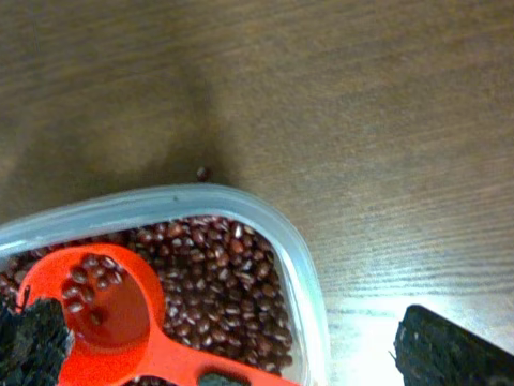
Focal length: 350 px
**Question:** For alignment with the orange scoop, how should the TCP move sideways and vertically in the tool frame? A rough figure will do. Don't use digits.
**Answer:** Left: five centimetres, then down: five centimetres.

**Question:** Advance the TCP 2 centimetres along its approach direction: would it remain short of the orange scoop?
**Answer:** Yes.

